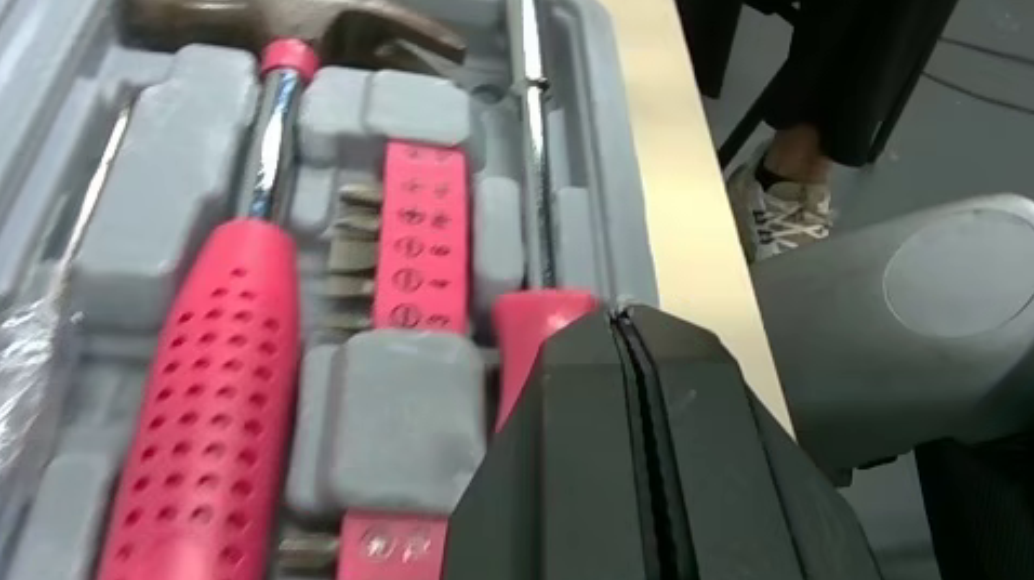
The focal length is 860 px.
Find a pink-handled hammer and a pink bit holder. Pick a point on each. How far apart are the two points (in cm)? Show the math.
Pink-handled hammer: at (191, 455), depth ≈ 12.4 cm
Pink bit holder: at (416, 304), depth ≈ 15.0 cm
Offset across the image ≈ 3.5 cm
Depth offset = 15.0 − 12.4 = 2.6 cm
Distance = √(offset across the image² + depth offset²) = √(3.5² + 2.6²) = 4.4 cm
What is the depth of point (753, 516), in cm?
6.2
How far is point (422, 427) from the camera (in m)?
0.134
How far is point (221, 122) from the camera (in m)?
0.173
